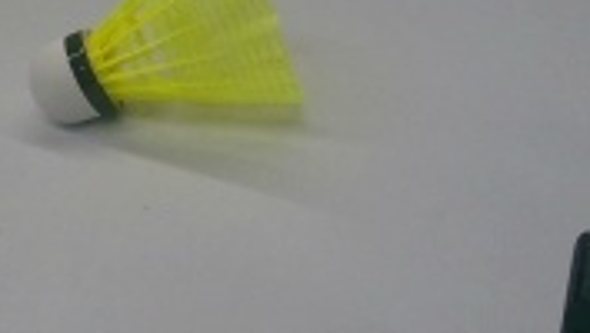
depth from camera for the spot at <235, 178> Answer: 20.8 cm
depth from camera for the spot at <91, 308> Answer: 16.9 cm
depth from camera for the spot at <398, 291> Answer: 17.4 cm
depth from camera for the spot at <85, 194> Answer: 20.1 cm
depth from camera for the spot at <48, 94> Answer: 21.7 cm
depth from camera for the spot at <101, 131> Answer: 22.5 cm
